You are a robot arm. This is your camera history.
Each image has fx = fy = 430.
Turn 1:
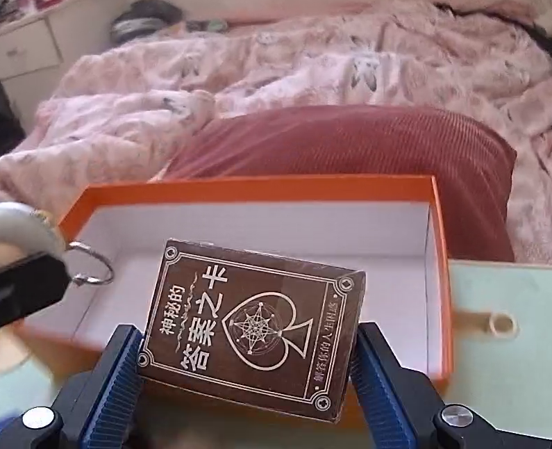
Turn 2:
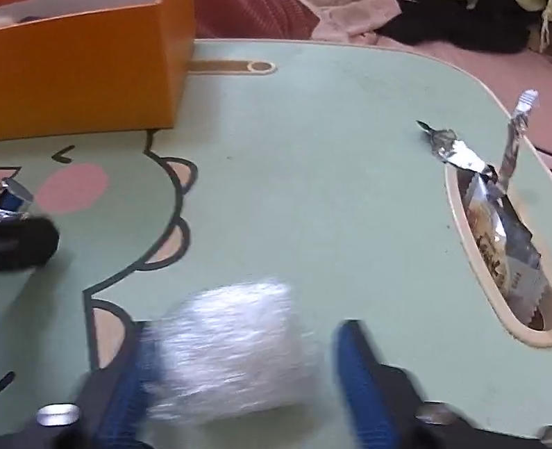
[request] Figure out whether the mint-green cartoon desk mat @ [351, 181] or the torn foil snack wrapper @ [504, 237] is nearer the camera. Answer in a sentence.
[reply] Out of the torn foil snack wrapper @ [504, 237] and the mint-green cartoon desk mat @ [351, 181], closest to the camera is the torn foil snack wrapper.
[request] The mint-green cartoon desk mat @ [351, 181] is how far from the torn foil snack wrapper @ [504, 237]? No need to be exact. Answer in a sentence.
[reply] As the crow flies, the torn foil snack wrapper @ [504, 237] to the mint-green cartoon desk mat @ [351, 181] is 7 cm.
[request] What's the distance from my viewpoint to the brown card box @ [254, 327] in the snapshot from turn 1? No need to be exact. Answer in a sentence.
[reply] Measured from the camera, the brown card box @ [254, 327] in the snapshot from turn 1 is 11 cm away.
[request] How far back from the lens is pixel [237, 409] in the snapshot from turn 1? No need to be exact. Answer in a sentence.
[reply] The estimated depth of pixel [237, 409] in the snapshot from turn 1 from the camera is 22 cm.
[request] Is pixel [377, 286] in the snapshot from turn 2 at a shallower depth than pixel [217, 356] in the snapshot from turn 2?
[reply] No
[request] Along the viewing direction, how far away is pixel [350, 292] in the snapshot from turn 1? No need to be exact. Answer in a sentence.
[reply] The camera sees pixel [350, 292] in the snapshot from turn 1 at a depth of 11 cm.
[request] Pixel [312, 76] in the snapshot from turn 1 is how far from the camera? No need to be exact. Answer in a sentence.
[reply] The camera is separated from pixel [312, 76] in the snapshot from turn 1 by 63 cm.
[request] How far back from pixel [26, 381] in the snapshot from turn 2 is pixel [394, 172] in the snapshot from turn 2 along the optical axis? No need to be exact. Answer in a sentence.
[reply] Along the optical axis, pixel [394, 172] in the snapshot from turn 2 is offset behind pixel [26, 381] in the snapshot from turn 2 by 8 cm.
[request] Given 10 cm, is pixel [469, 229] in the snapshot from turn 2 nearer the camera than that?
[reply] No
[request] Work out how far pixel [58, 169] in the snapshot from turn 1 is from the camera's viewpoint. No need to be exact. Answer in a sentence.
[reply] The z-distance from the camera to pixel [58, 169] in the snapshot from turn 1 is 57 cm.
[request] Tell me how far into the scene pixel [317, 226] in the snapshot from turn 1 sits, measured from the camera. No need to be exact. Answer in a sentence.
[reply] The camera depth at pixel [317, 226] in the snapshot from turn 1 is 27 cm.
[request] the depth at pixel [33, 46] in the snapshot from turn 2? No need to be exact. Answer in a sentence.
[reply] Relative to the camera, pixel [33, 46] in the snapshot from turn 2 sits at a depth of 16 cm.
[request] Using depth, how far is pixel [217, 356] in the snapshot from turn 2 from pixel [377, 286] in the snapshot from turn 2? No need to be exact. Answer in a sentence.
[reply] The straight-line distance between pixel [217, 356] in the snapshot from turn 2 and pixel [377, 286] in the snapshot from turn 2 is 7 cm.
